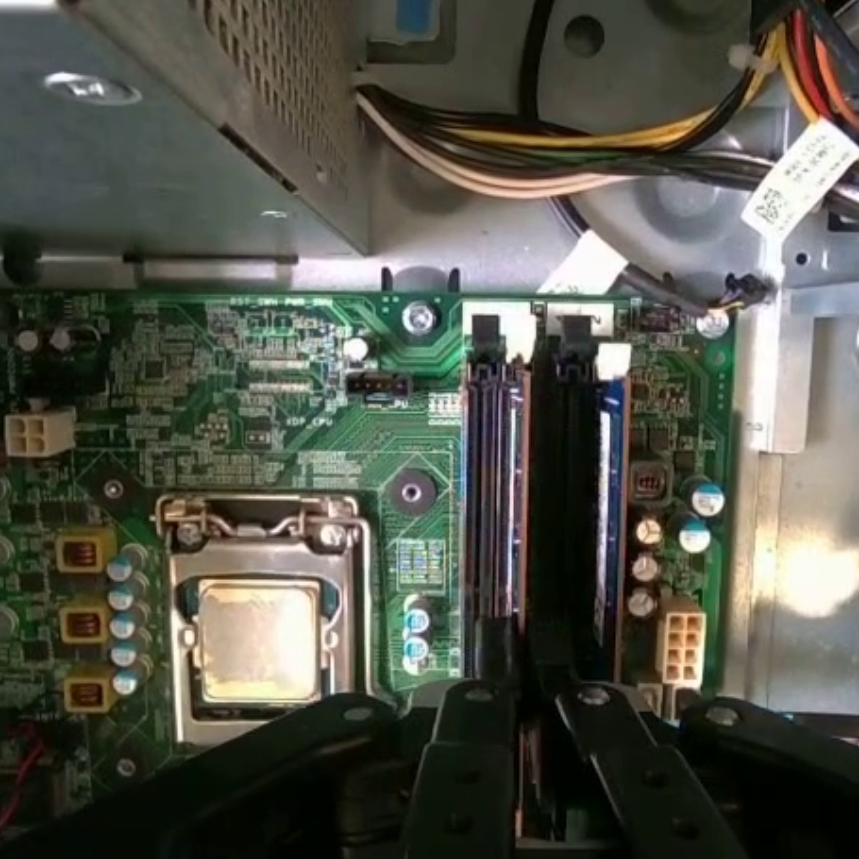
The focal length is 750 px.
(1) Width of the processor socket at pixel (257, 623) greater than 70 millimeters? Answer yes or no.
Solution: no
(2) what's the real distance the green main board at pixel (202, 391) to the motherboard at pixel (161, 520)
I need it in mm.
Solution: 33
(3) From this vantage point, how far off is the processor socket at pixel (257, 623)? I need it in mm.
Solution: 187
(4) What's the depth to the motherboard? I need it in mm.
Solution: 184
